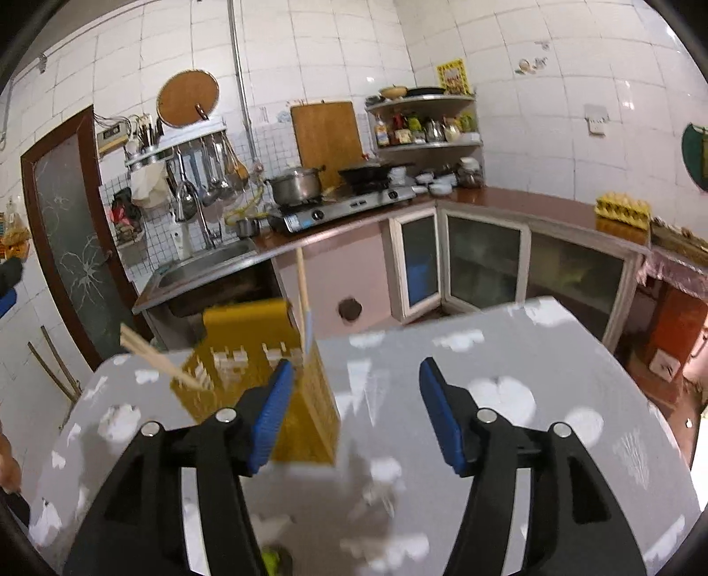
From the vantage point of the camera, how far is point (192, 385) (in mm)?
226

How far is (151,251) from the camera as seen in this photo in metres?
1.224

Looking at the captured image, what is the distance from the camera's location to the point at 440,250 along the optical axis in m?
1.495

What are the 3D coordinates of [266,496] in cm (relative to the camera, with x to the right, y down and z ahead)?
(-9.7, 22.5, 22.4)

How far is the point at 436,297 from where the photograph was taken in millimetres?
1633

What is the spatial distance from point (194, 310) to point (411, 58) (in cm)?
233.9

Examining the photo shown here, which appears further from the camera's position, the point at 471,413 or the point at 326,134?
the point at 326,134

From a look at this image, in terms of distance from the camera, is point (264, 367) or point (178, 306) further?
point (178, 306)

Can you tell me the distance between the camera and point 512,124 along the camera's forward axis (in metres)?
1.244

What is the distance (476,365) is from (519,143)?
1608mm

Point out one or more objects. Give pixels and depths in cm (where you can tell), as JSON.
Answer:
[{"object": "grey spotted table", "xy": [553, 377], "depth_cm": 28.7}, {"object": "yellow holder", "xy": [262, 378]}, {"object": "spoon handle", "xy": [303, 301], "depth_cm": 25.2}]

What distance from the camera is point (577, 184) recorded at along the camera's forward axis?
41.61 inches

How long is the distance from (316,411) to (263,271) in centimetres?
99.8

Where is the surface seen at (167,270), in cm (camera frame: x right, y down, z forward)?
(-94.5, -10.0, 114.2)

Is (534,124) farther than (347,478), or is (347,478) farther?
(534,124)

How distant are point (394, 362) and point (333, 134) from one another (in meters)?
1.598

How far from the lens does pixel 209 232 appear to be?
131.4cm

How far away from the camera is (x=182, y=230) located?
4.044 ft
